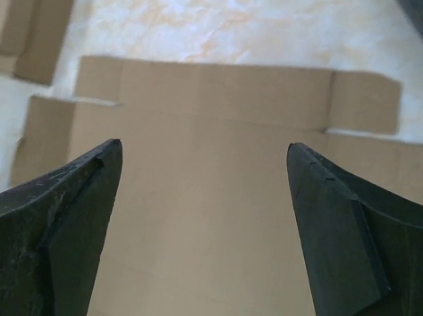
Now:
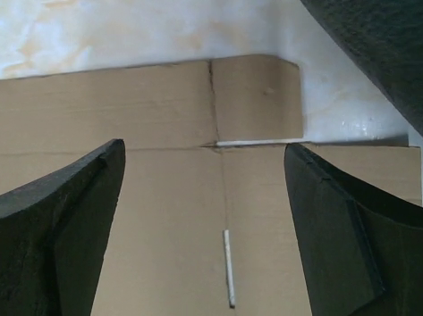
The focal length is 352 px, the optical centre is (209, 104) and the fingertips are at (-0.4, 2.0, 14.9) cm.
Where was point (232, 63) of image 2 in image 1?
[349, 75]
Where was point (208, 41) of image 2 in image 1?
[335, 58]
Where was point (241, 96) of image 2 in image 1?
[351, 99]
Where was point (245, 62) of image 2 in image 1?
[359, 76]
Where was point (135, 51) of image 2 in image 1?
[280, 57]
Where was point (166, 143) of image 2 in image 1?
[287, 123]
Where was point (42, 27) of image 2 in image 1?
[220, 33]
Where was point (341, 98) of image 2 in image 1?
out of view
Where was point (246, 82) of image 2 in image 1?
[357, 90]
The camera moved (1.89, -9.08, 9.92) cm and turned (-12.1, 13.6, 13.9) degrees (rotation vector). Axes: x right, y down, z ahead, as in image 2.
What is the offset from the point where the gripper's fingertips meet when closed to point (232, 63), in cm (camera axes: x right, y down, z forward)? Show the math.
In image 1: (349, 75)
Lens distortion: small
Without the rotation = (349, 75) rotated by (12.1, -13.6, -13.9) degrees = (244, -21)
Shift in y = -21 - 63 = -84 px
Pixels from centre = -21 - 104 = -125 px
Depth = (focal length * move down - pixels from centre * move ahead) / shift = (352 * (-9.08) - (-125) * 9.92) / (-84) = (-3196.16 - (-1240)) / (-84) = -1956.16 / (-84) = 23.3 cm
Right of the camera = (x - centre x) * depth / focal length = (232 - 209) * 23.3 / 352 = 1.5 cm
Down from the camera = (y - centre y) * depth / focal length = (63 - 104) * 23.3 / 352 = -2.7 cm
From the fingertips = (right, down, depth) - fingertips = (1.5, -2.7, 23.3) - (-0.4, 2.0, 14.9) = (1.9, -4.7, 8.4) cm
Between the fingers? no
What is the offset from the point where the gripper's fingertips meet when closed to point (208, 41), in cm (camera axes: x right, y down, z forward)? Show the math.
In image 1: (335, 58)
Lens distortion: small
Without the rotation = (335, 58) rotated by (12.1, -13.6, -13.9) degrees = (228, -36)
Shift in y = -36 - 41 = -77 px
Pixels from centre = -36 - 104 = -140 px
Depth = (focal length * move down - pixels from centre * move ahead) / shift = (352 * (-9.08) - (-140) * 9.92) / (-77) = (-3196.16 - (-1388.8)) / (-77) = -1807.36 / (-77) = 23.5 cm
Right of the camera = (x - centre x) * depth / focal length = (208 - 209) * 23.5 / 352 = -0.1 cm
Down from the camera = (y - centre y) * depth / focal length = (41 - 104) * 23.5 / 352 = -4.2 cm
From the fingertips = (right, down, depth) - fingertips = (-0.1, -4.2, 23.5) - (-0.4, 2.0, 14.9) = (0.3, -6.2, 8.6) cm
Between the fingers? no
